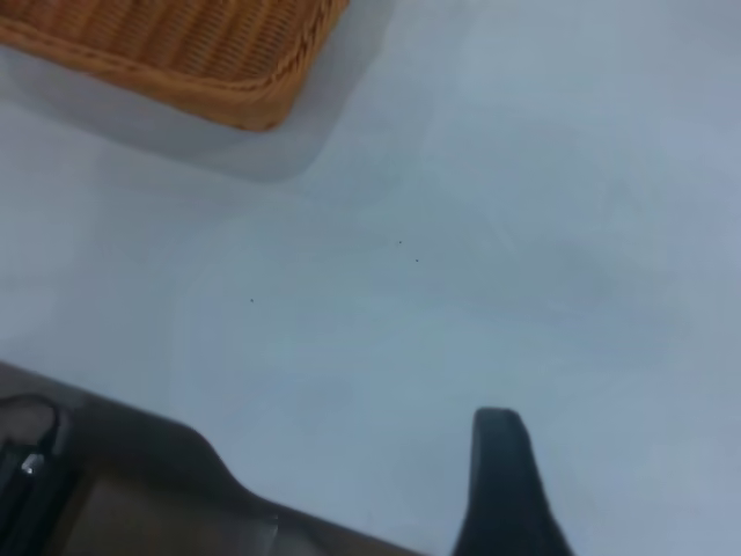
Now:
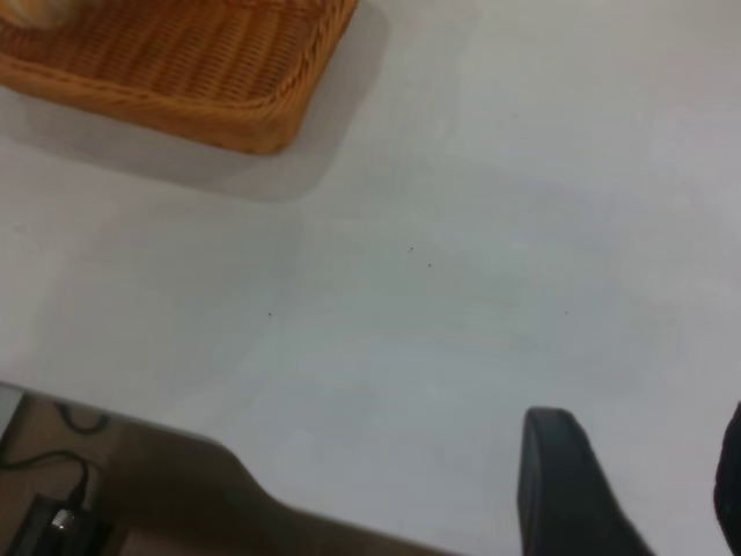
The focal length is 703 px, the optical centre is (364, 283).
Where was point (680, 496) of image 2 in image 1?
[644, 508]
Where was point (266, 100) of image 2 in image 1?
[261, 82]
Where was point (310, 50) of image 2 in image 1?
[310, 31]
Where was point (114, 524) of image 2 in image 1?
[83, 470]
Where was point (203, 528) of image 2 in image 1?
[172, 480]
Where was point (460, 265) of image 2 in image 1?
[447, 262]
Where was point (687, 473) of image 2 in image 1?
[653, 486]
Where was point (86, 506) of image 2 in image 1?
[56, 451]
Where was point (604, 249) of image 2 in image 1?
[592, 255]
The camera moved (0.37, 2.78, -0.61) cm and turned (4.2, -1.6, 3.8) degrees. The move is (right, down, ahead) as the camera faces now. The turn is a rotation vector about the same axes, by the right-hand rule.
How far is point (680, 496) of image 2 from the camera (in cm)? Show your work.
In image 1: (644, 508)
Lens distortion: small
With the camera's turn undone = (644, 508) rotated by (-4.2, 1.6, -3.8) degrees = (691, 549)
Parallax in y = 549 - 496 = 53 px
Pixels from centre = 549 - 283 = 266 px
Depth = (focal length * move down - pixels from centre * move ahead) / parallax = (703 * 2.78 - 266 * (-0.61)) / 53 = (1954.34 - (-162.26)) / 53 = 2116.6 / 53 = 39.9 cm
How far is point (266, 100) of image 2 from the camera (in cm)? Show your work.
In image 1: (261, 82)
Lens distortion: small
With the camera's turn undone = (261, 82) rotated by (-4.2, 1.6, -3.8) degrees = (271, 144)
Parallax in y = 144 - 100 = 44 px
Pixels from centre = 144 - 283 = -139 px
Depth = (focal length * move down - pixels from centre * move ahead) / parallax = (703 * 2.78 - (-139) * (-0.61)) / 44 = (1954.34 - 84.79) / 44 = 1869.55 / 44 = 42.5 cm
